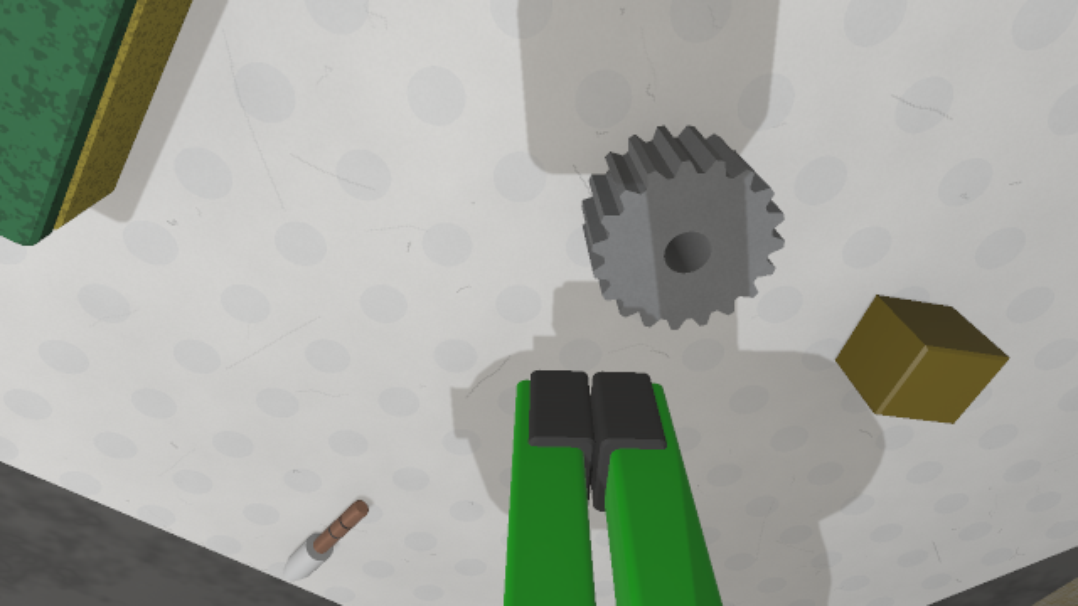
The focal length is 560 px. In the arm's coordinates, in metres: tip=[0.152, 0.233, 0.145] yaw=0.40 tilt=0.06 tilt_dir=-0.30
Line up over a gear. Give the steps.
Gear: pixel (676, 209)
Where the gripper would land: (562, 243)
Error right in the image ≈ 0.022 m
Error up in the image ≈ 0.020 m
Image right, in the arm's axes = (cos(yaw), sin(yaw)) = (cos(0.40), sin(0.40)) = (0.921, 0.389)
Image up, in the arm's axes = (-sin(yaw), cos(yaw)) = (-0.389, 0.921)
Move = error right × image right + error up × image up = 0.022 × (0.921, 0.389) + 0.020 × (-0.389, 0.921) = (0.012, 0.027) m
Goal = tip + move = (0.152, 0.233) + (0.012, 0.027) = (0.164, 0.260) m
Length of the move = √(0.012² + 0.027²) = 0.030 m
Lined up already (within 0.02 m)? 0.030 ≥ 0.02, so no
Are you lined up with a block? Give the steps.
Block: pixel (918, 361)
Where the gripper would land: (562, 243)
Error right in the image ≈ 0.090 m
Error up in the image ≈ -0.020 m
Image right, in the arm's axes = (cos(yaw), sin(yaw)) = (cos(0.40), sin(0.40)) = (0.921, 0.389)
Image up, in the arm's axes = (-sin(yaw), cos(yaw)) = (-0.389, 0.921)
Move = error right × image right + error up × image up = 0.090 × (0.921, 0.389) + (-0.020) × (-0.389, 0.921) = (0.091, 0.017) m
Goal = tip + move = (0.152, 0.233) + (0.091, 0.017) = (0.243, 0.250) m
Length of the move = √(0.091² + 0.017²) = 0.093 m
Lined up (within 0.02 m)? 0.093 ≥ 0.02, so no
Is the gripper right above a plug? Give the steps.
Plug: pixel (322, 542)
Where the gripper would land: (562, 243)
Error right in the image ≈ -0.082 m
Error up in the image ≈ -0.119 m
Image right, in the arm's axes = (cos(yaw), sin(yaw)) = (cos(0.40), sin(0.40)) = (0.921, 0.389)
Image up, in the arm's axes = (-sin(yaw), cos(yaw)) = (-0.389, 0.921)
Move = error right × image right + error up × image up = -0.082 × (0.921, 0.389) + (-0.119) × (-0.389, 0.921) = (-0.029, -0.141) m
Goal = tip + move = (0.152, 0.233) + (-0.029, -0.141) = (0.123, 0.092) m
Length of the move = √((-0.029)² + (-0.141)²) = 0.144 m
Lined up (within 0.02 m)? 0.144 ≥ 0.02, so no
